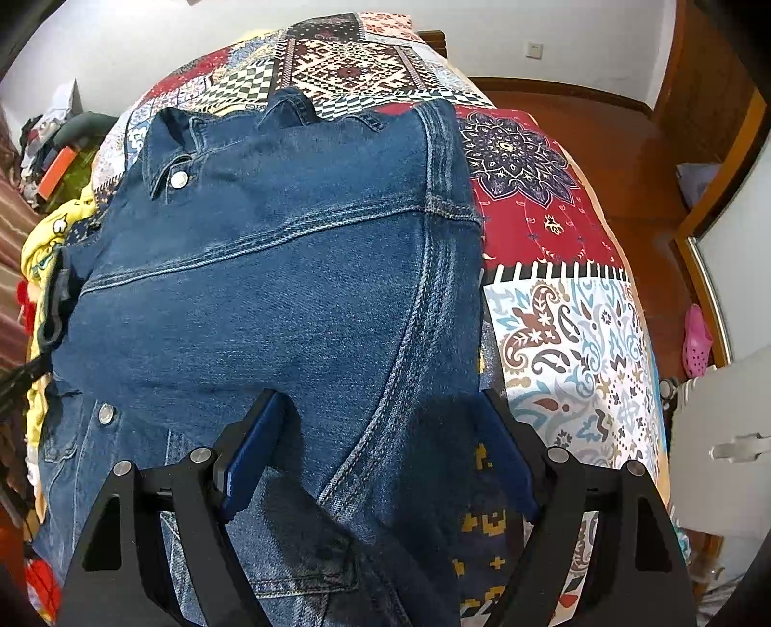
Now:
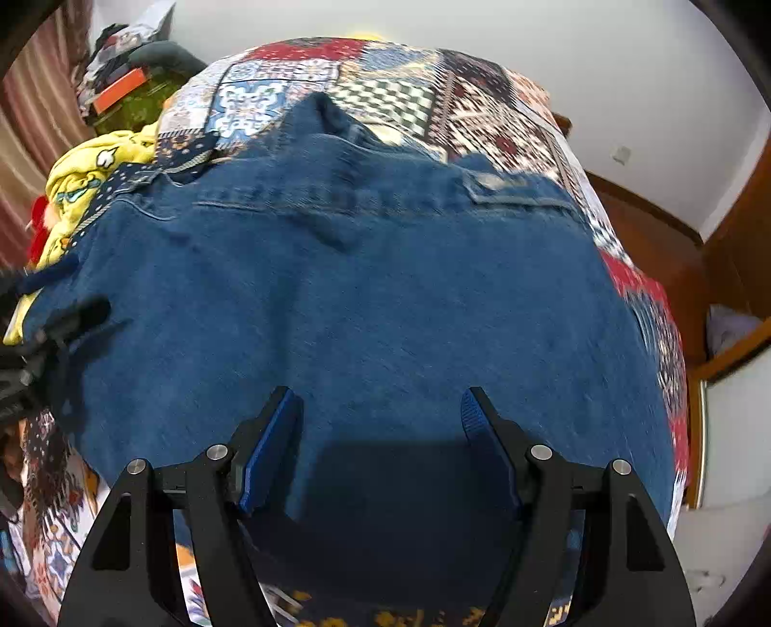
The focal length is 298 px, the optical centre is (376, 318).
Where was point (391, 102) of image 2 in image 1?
[239, 86]
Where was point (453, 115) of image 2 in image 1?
[296, 71]
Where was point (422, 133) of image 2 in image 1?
[265, 96]
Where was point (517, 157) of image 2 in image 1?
[360, 76]
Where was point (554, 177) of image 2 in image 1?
[400, 76]
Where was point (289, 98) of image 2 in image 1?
hidden
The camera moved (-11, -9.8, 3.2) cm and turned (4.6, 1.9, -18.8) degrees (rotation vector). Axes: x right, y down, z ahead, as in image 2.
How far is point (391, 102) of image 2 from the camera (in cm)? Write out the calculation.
Match in image 1: (239, 86)
Lens distortion: too large to triangulate
Depth ≈ 28.9 cm
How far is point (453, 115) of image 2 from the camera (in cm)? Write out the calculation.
Match in image 1: (296, 71)
Lens distortion: too large to triangulate
Depth ≈ 31.3 cm
